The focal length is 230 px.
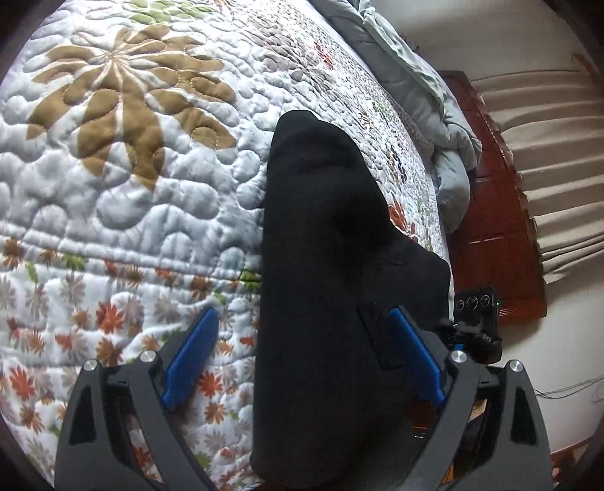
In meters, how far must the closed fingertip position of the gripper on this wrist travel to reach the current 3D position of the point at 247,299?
0.034

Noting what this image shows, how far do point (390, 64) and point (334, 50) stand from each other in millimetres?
377

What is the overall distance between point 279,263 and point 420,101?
87.4 cm

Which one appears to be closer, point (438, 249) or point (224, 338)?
point (224, 338)

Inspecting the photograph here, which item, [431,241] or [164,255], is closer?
[164,255]

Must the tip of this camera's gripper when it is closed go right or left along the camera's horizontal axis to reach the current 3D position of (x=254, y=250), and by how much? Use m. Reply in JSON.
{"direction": "left", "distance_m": 0.031}

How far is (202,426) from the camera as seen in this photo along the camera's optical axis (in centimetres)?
8.6

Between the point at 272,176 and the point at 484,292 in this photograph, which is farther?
the point at 484,292

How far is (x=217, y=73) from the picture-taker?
4.81 inches

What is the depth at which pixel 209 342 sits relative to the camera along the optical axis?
100mm

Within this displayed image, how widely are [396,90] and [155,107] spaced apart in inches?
33.83

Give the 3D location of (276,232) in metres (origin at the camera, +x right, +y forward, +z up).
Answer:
(-0.016, 0.134, 0.009)

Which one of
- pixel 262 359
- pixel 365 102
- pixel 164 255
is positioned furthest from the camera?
pixel 365 102

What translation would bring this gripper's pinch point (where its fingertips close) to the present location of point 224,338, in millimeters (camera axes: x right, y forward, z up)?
(-44, -16, -16)

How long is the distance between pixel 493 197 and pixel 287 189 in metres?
1.320

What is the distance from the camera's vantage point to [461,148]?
81.7cm

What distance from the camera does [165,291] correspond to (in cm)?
9.3

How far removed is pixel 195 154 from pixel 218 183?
22 mm

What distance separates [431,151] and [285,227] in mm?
890

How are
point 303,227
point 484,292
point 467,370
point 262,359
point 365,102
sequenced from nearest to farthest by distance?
point 467,370 → point 262,359 → point 303,227 → point 484,292 → point 365,102

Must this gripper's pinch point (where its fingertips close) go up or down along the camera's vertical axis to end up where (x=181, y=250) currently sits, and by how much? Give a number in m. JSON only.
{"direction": "up", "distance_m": 0.033}

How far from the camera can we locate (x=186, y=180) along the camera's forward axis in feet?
0.340

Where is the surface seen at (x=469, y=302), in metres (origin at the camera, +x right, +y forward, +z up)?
(0.259, 0.289, -0.087)

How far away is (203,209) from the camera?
0.111m

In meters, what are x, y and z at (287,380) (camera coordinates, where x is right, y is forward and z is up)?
(-0.010, 0.113, -0.074)

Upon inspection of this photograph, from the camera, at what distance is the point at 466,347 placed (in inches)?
9.55

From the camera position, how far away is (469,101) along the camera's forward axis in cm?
106.0
